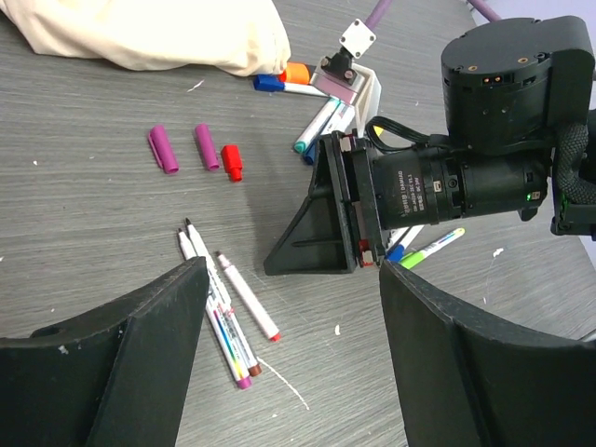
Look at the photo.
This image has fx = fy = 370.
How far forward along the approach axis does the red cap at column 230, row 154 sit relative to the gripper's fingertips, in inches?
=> Looks like 7.0 in.
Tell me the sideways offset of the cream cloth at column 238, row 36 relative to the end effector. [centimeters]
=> 5.6 cm to the left, roughly.
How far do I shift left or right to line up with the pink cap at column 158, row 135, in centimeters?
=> That's 11.5 cm to the left.
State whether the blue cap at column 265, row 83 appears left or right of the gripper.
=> Should be left.
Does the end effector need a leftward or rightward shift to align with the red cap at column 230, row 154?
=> I'd say left.
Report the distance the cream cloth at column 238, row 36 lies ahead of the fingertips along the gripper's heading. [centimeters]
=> It's 28.1 cm.
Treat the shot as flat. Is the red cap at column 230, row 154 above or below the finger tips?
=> The red cap at column 230, row 154 appears above the finger tips in the shot.
